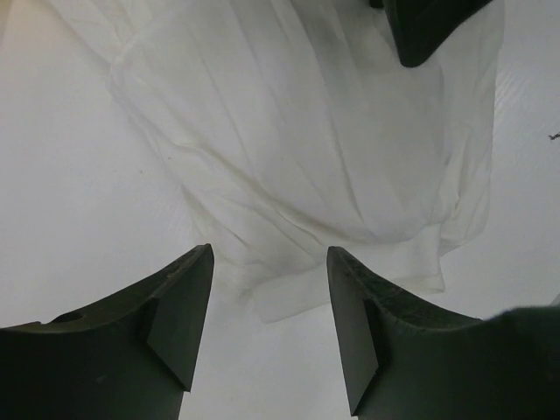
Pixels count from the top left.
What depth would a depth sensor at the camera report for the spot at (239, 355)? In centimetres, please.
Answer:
The depth is 28.0cm.
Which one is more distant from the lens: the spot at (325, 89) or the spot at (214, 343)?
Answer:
My answer is the spot at (214, 343).
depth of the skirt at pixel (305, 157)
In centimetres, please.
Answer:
Close to 24.4cm.
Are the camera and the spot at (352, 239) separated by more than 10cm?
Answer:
yes
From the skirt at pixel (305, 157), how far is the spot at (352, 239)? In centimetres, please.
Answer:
Straight line: 6.8cm.
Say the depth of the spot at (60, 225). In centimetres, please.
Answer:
That's 27.5cm.
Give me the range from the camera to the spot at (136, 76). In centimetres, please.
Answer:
About 24.7cm.
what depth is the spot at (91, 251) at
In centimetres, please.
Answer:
Close to 27.7cm.
